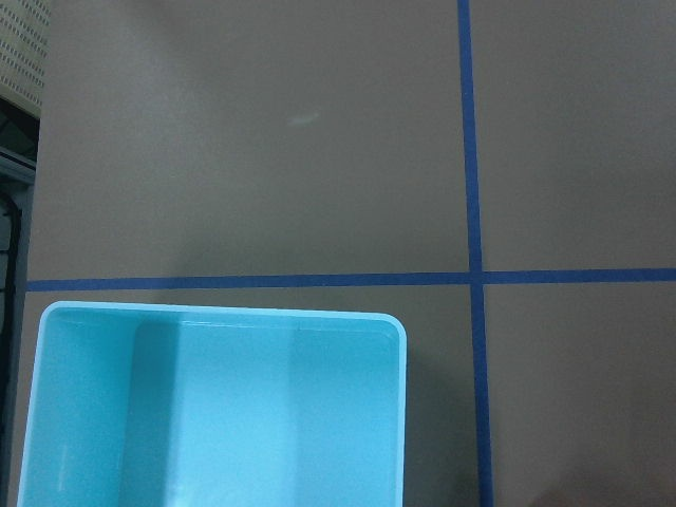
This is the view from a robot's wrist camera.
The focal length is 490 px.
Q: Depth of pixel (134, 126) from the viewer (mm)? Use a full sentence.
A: From where the picture was taken, pixel (134, 126) is about 456 millimeters away.
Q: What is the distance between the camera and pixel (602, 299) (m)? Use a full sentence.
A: Seen from the camera, pixel (602, 299) lies at a depth of 0.380 meters.
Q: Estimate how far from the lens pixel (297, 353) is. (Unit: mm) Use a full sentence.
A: The distance from the camera to pixel (297, 353) is 404 millimeters.
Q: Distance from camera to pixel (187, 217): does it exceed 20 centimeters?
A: yes
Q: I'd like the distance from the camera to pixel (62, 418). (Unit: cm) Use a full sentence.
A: Pixel (62, 418) appears at a camera distance of 34.4 centimeters.
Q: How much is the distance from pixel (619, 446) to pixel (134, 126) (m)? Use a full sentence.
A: Pixel (134, 126) lies at a distance from pixel (619, 446) of about 0.486 meters.
